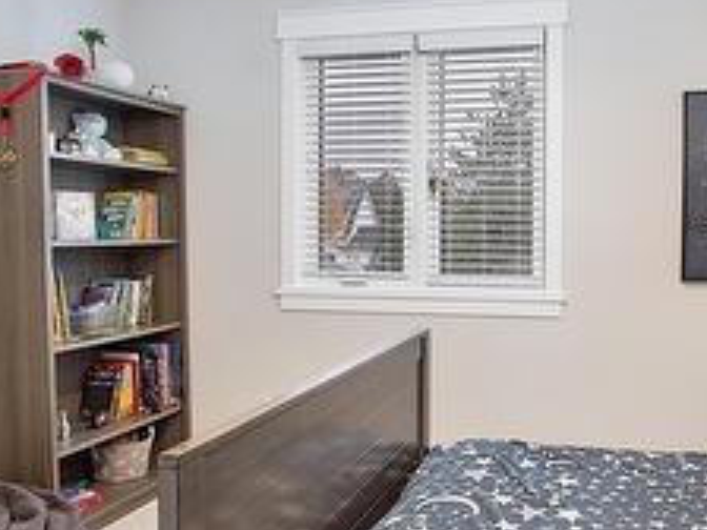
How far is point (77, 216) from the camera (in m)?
3.023
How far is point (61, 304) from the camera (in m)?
2.968
